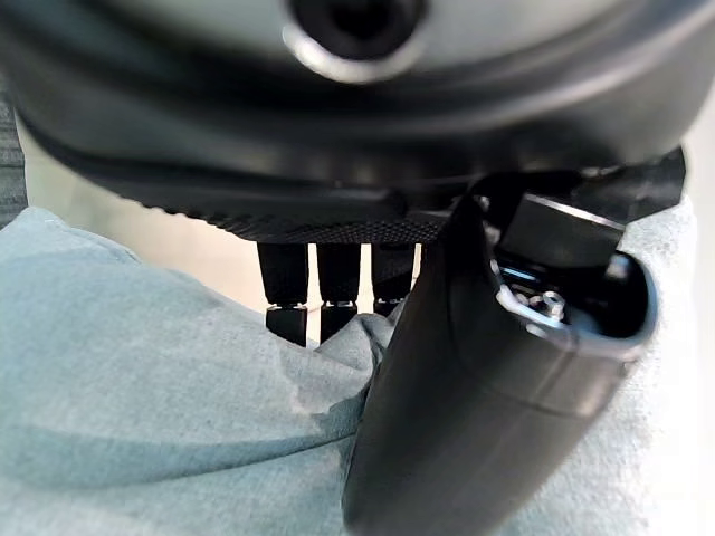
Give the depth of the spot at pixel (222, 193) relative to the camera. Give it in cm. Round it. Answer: Around 6 centimetres.
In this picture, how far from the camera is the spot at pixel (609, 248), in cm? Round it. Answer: I'd say 6 centimetres.
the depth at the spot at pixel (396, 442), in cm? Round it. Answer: It's 8 centimetres away.
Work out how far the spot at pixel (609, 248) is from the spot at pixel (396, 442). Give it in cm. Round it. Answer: The distance is about 6 centimetres.
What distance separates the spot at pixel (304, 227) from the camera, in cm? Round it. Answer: Its depth is about 8 centimetres.
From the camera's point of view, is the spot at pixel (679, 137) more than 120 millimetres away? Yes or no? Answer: No.
